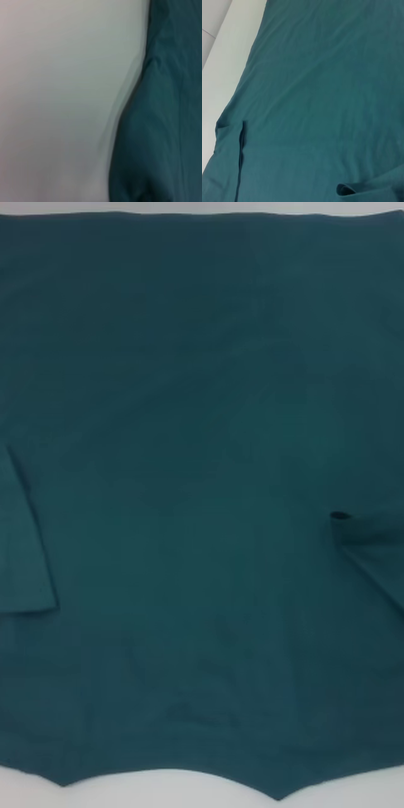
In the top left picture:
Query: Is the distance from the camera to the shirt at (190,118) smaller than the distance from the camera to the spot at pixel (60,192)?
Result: No.
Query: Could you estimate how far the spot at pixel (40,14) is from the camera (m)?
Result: About 0.156 meters.
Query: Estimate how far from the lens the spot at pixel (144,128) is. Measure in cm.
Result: About 21.7 centimeters.
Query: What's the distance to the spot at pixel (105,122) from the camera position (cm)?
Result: About 19.2 centimeters.
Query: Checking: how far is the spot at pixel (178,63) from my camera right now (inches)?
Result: About 12.7 inches.
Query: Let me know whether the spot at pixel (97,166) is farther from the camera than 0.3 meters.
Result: No.
